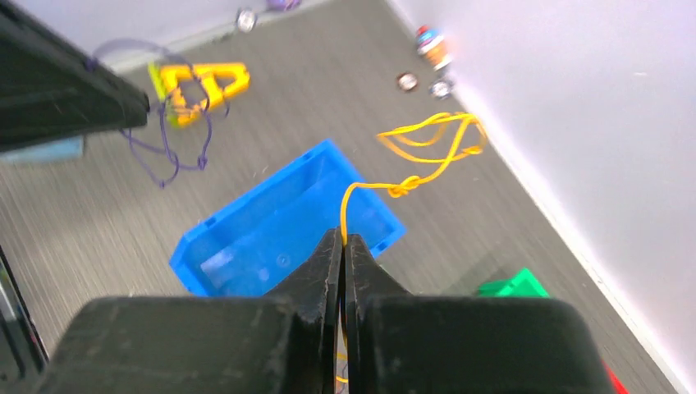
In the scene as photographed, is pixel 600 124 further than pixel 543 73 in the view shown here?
No

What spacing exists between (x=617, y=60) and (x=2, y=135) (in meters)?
0.57

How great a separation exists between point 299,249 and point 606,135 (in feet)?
1.48

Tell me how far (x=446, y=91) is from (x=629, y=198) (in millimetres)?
326

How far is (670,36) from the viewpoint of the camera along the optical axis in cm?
37.7

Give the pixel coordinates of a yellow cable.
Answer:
[401, 187]

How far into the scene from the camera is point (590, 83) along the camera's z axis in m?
0.47

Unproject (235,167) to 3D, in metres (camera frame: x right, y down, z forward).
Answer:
(-0.170, -0.045, 0.528)

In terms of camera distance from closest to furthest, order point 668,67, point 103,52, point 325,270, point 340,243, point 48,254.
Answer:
1. point 325,270
2. point 340,243
3. point 668,67
4. point 48,254
5. point 103,52

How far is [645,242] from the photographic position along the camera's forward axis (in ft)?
1.65

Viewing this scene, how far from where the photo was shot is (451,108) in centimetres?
63.6

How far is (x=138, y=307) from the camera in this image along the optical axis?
0.03m

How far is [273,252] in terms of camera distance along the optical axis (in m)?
0.50

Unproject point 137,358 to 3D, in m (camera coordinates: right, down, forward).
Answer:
(-0.019, 0.014, 0.031)

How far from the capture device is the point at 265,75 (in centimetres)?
58.6

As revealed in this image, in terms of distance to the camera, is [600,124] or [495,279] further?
[495,279]

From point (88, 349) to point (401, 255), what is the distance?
517mm

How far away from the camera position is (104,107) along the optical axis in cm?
18.7
